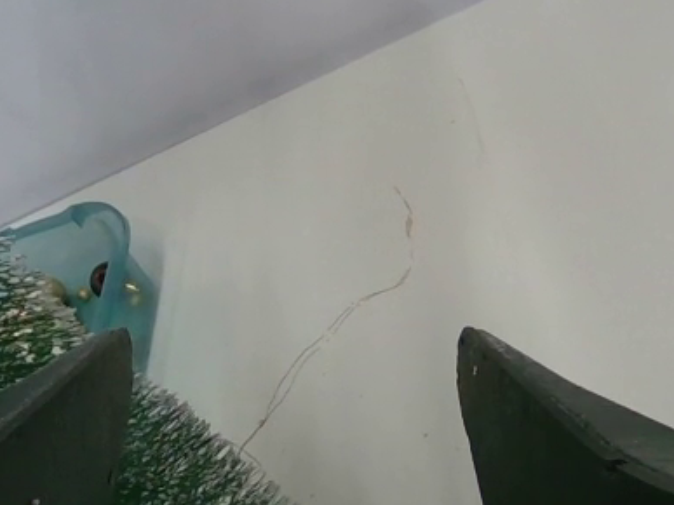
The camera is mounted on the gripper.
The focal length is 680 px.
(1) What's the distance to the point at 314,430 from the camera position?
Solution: The point at 314,430 sits about 0.473 meters away.
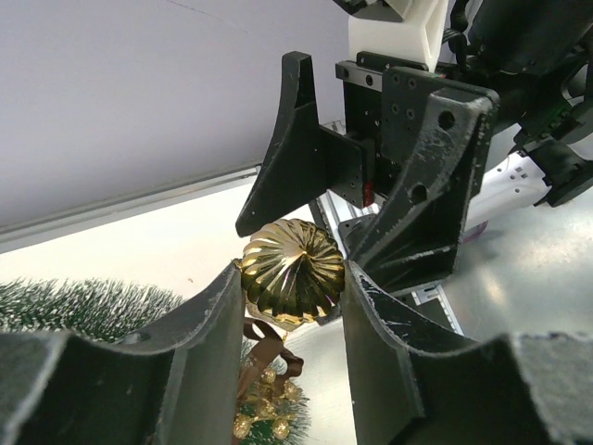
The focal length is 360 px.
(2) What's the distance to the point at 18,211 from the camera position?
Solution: The point at 18,211 sits about 0.665 meters away.
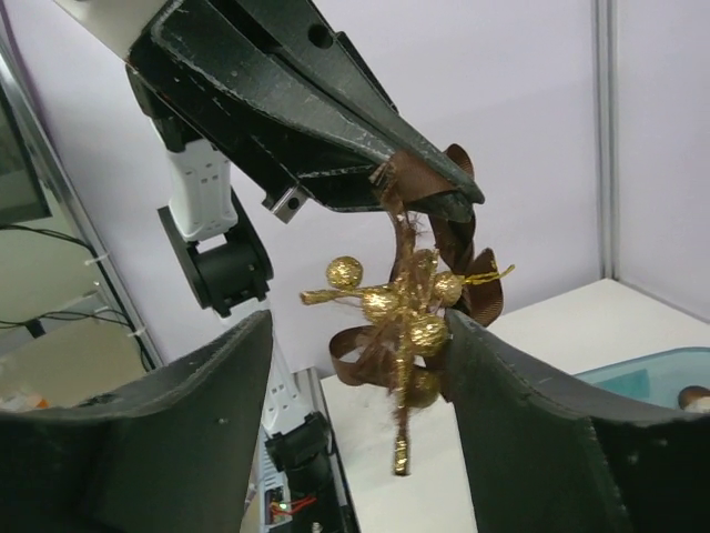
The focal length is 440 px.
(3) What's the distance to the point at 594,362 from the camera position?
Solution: The point at 594,362 sits about 0.771 meters away.
